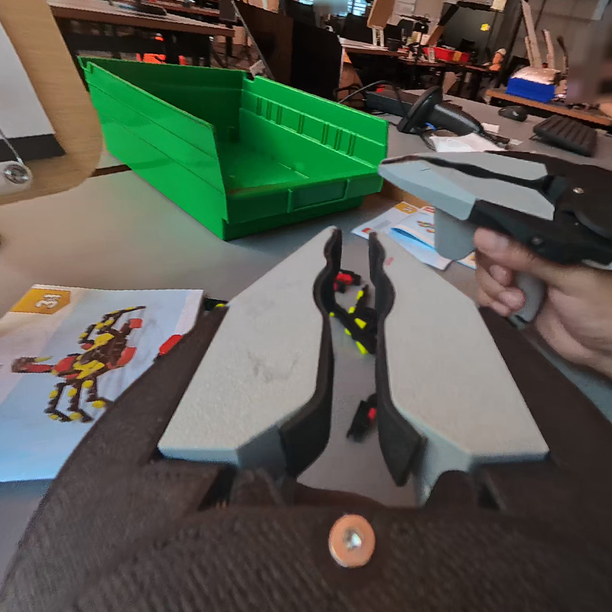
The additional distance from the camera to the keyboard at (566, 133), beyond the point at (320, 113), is 37.6 centimetres.
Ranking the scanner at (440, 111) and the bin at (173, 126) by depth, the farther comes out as the scanner.
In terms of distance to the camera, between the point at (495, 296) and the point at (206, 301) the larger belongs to the point at (206, 301).
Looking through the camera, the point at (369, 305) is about 30.3 centimetres away.
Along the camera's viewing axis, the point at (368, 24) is 294.5 centimetres out.
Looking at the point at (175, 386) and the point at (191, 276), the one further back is the point at (191, 276).
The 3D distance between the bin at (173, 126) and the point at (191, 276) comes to 13.2 centimetres.
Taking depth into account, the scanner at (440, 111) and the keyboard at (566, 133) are 43.9 centimetres apart.
